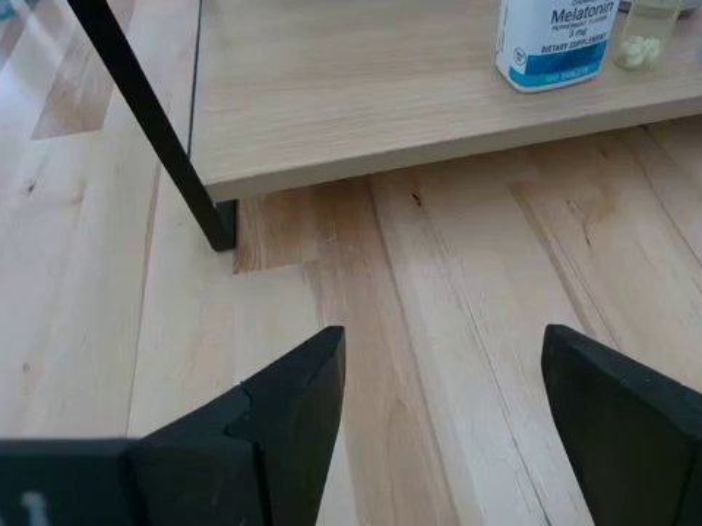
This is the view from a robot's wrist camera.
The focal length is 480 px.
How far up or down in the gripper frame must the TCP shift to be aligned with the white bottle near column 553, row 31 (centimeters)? up by 7.9 cm
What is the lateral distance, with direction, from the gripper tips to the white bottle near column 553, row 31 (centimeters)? right by 5.5 cm
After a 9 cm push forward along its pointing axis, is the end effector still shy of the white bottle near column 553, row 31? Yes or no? yes
